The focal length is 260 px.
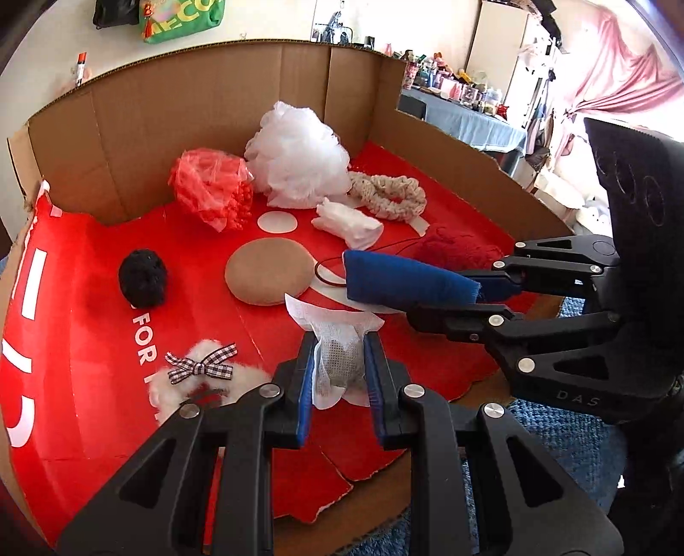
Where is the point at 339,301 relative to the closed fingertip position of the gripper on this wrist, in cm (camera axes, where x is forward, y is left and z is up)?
(2.6, 0.0, 1.8)

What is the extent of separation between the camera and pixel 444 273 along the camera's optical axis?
0.411 feet

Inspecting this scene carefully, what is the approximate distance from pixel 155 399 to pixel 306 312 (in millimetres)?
85

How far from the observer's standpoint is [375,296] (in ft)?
0.482

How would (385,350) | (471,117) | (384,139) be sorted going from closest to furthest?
(385,350), (384,139), (471,117)

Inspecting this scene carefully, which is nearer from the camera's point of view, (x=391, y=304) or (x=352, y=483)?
(x=352, y=483)

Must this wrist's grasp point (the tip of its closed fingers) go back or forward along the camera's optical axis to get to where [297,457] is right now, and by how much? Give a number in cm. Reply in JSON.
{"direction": "back", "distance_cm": 3.7}

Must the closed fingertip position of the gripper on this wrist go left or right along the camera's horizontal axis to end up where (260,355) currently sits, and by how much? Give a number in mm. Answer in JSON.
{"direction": "left", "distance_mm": 40}

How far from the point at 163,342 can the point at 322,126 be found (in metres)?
0.194

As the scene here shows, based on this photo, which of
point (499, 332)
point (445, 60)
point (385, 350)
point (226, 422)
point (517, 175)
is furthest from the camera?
point (517, 175)

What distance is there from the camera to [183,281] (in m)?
0.150

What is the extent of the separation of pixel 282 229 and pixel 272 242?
32 mm

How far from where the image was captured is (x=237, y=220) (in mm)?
177

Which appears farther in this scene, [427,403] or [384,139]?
[384,139]

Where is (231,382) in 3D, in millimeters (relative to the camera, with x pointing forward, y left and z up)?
(102, 47, -48)

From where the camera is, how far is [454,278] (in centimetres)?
12.3

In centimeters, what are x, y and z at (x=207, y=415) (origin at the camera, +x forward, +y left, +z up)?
(6.8, 4.2, -4.6)

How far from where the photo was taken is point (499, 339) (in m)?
0.094

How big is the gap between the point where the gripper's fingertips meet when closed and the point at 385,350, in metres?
0.028

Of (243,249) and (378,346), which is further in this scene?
(243,249)

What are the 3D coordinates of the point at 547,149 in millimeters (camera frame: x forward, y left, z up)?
(1554, -1797, 1070)

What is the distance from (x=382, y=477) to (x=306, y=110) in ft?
0.778

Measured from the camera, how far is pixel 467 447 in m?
0.062

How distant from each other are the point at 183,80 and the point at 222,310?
17.9 centimetres

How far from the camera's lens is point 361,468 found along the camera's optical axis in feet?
0.298

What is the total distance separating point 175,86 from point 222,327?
0.186 metres

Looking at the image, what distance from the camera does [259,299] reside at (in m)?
0.141
